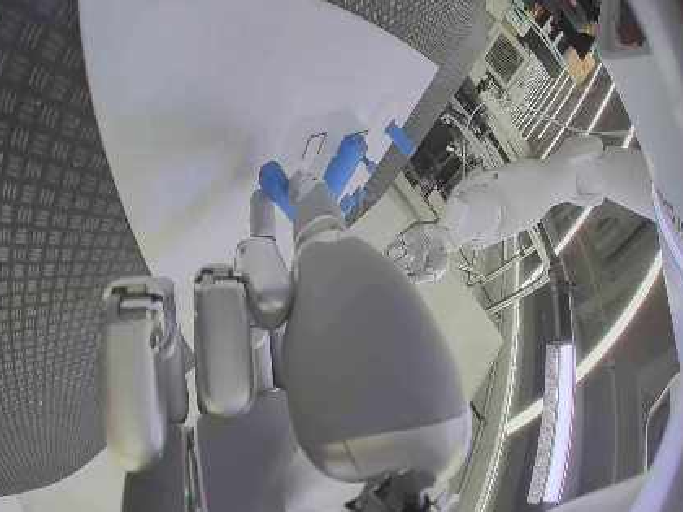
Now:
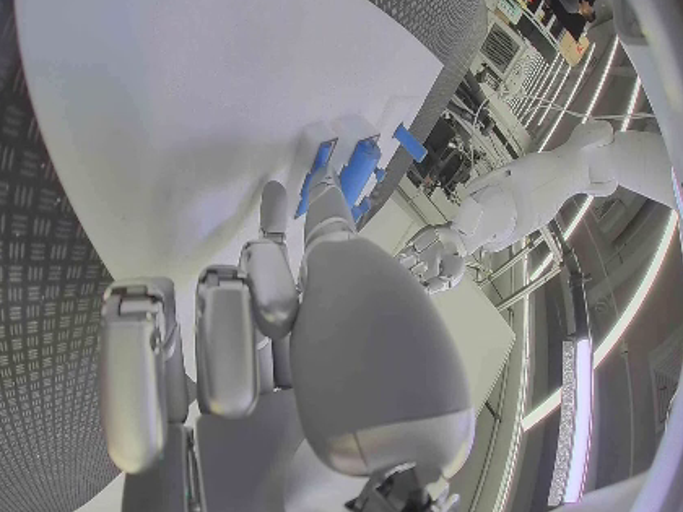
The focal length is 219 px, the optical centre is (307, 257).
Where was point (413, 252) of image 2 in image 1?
[402, 246]
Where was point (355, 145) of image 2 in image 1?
[342, 139]
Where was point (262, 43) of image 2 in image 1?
[270, 51]
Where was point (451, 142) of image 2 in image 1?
[449, 145]
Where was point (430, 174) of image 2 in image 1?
[427, 176]
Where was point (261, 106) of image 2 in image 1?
[266, 100]
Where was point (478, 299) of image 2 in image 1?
[468, 302]
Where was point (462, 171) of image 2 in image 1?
[459, 175]
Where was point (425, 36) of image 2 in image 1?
[417, 44]
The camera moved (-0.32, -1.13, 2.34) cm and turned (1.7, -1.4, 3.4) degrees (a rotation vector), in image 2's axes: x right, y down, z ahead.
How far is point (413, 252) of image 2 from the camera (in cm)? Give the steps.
Match in image 1: (402, 246)
Lens distortion: too large to triangulate
Depth ≈ 36.3 cm
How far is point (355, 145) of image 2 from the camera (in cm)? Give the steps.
Match in image 1: (342, 139)
Lens distortion: too large to triangulate
Depth ≈ 14.2 cm
